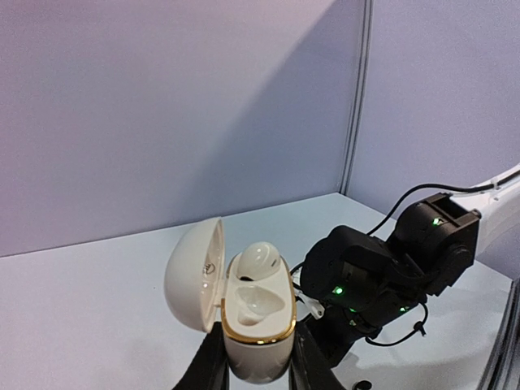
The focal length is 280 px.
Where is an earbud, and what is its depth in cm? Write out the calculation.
Pixel: (261, 260)
Edges: (240, 261), (280, 261)
Apparent span = 280 - 240 = 40 px
True span ~ 1.4 cm
Depth = focal length * true span / apparent span = 280 * 1.4 / 40 = 9.8 cm
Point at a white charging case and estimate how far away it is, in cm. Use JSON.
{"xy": [257, 309], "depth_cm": 7.9}
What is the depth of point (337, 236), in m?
0.230
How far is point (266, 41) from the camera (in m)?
0.650
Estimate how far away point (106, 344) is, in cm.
32.2
